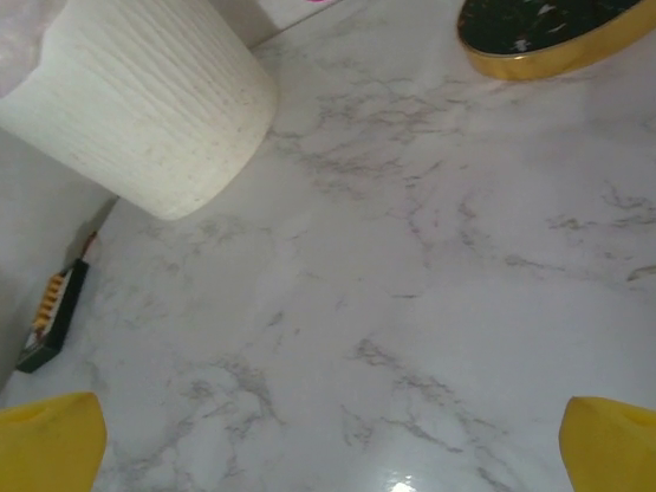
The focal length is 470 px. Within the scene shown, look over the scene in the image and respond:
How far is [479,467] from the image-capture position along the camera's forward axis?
0.199 m

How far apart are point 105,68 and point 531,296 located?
1.218ft

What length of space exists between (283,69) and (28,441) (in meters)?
0.562

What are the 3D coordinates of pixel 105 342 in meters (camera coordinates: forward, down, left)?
(0.481, 0.100, 0.230)

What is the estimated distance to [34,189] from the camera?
699 mm

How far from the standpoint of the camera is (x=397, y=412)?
0.776 ft

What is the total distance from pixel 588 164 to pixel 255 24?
55.1 cm

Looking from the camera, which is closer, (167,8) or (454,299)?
(454,299)

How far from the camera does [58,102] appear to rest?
0.391m

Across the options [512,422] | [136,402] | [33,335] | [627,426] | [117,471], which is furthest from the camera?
[33,335]

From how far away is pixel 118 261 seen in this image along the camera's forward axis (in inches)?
22.77

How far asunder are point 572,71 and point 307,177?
0.214m

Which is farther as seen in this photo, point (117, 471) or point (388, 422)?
point (117, 471)

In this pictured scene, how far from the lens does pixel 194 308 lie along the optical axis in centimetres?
41.1

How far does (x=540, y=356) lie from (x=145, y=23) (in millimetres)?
395

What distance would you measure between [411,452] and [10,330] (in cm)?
66.8

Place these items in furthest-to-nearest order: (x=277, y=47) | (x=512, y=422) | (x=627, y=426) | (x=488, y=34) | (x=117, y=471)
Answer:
1. (x=277, y=47)
2. (x=117, y=471)
3. (x=488, y=34)
4. (x=512, y=422)
5. (x=627, y=426)

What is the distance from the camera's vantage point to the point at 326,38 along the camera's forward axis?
1.776 feet

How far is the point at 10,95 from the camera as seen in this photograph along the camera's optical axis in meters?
0.380

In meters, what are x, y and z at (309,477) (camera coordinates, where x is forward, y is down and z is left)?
(0.249, 0.123, 0.010)

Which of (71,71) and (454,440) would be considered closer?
(454,440)

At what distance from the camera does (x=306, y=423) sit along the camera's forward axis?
0.881 feet

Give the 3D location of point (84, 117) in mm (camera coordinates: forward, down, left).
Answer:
(408, -113, 215)
